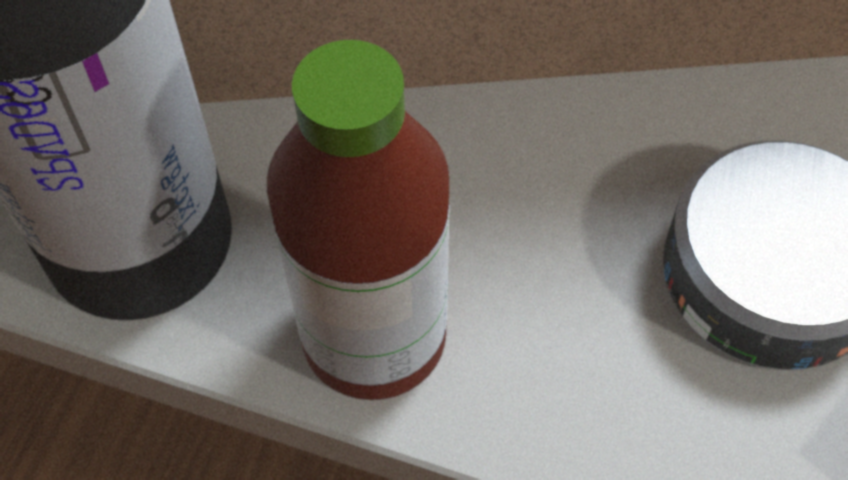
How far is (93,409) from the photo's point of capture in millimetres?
1110

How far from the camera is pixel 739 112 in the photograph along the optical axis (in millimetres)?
500

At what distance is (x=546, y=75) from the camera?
508 millimetres

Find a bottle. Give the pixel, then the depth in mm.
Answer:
[362, 224], 335 mm

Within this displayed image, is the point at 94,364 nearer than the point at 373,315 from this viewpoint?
No

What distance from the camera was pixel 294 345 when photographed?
447 millimetres

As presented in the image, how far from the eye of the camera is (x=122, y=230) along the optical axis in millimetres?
398

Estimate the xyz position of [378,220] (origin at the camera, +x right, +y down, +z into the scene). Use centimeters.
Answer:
(-1.3, -0.6, 33.6)

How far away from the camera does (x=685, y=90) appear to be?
0.51 metres

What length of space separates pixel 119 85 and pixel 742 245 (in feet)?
0.74

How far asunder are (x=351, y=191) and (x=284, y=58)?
17.0 centimetres

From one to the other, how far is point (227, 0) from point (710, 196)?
197mm

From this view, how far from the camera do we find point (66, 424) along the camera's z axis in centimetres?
110.2

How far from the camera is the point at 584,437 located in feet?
1.40

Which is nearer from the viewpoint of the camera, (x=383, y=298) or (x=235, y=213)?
(x=383, y=298)

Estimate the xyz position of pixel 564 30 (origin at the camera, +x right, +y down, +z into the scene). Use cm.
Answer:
(5.8, -8.6, 48.3)

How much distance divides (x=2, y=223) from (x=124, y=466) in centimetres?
65.2

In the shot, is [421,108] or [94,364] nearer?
[94,364]
